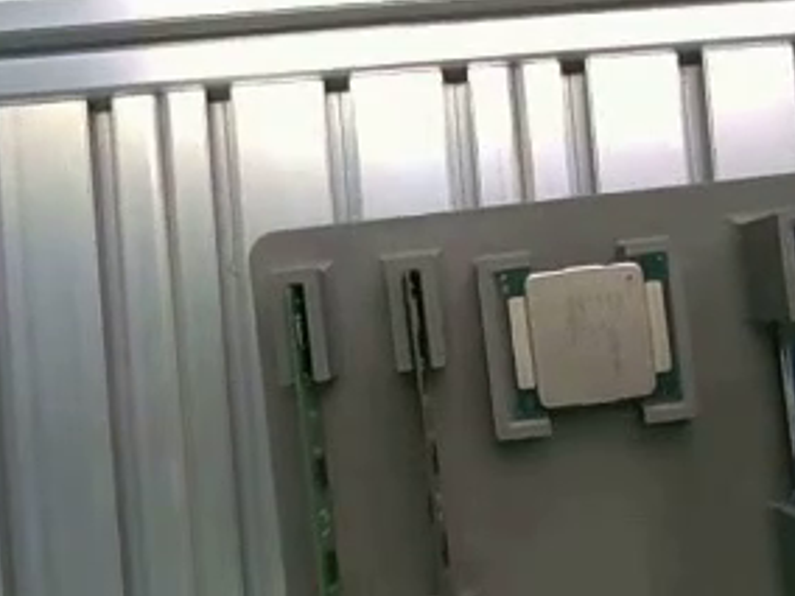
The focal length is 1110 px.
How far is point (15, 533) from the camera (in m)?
0.363
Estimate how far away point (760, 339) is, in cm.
36.3
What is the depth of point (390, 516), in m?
0.357
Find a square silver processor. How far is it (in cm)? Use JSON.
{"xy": [586, 311], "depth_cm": 34.8}
